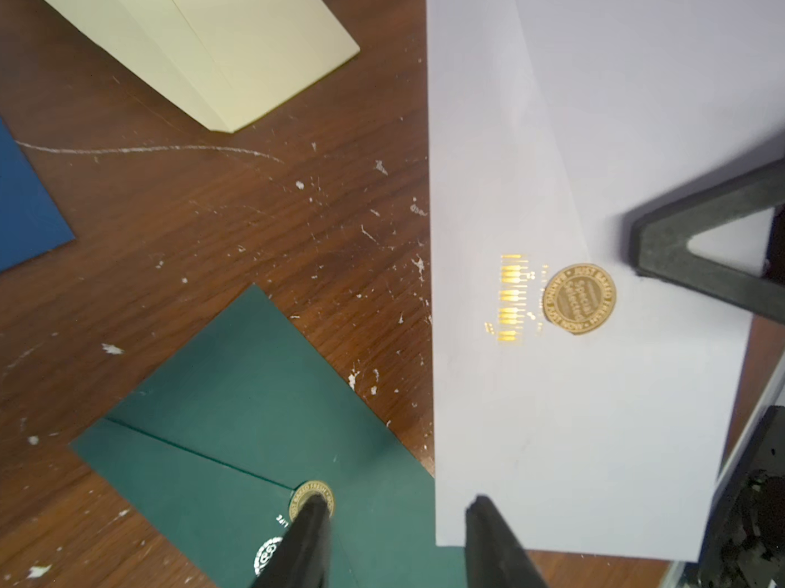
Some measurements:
Question: If I tell someone to run a cable straight from the camera to one object, which needs less cable, the gold seal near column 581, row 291 or the green envelope near column 243, row 420?
Answer: the gold seal

Question: In a depth visualization where nearer surfaces are drawn brighter, which would appear darker, the green envelope near column 243, row 420 or the gold seal?
Answer: the green envelope

Question: Which image direction, left or right, takes a centred tool toward the white envelope near column 614, row 48?
Answer: right

Question: Starting from the centre of the picture, which direction leads away from the white envelope near column 614, row 48, left or right?
Answer: left

Question: Drag the green envelope near column 243, row 420 horizontally toward the nearest side edge of the frame. Which of its sides is at the front, left or right?
Answer: left

Question: Suppose a light puff of air blows the gold seal slightly toward the camera's right. Do the gold seal and the green envelope near column 243, row 420 end up closer together or further apart?
Answer: further apart

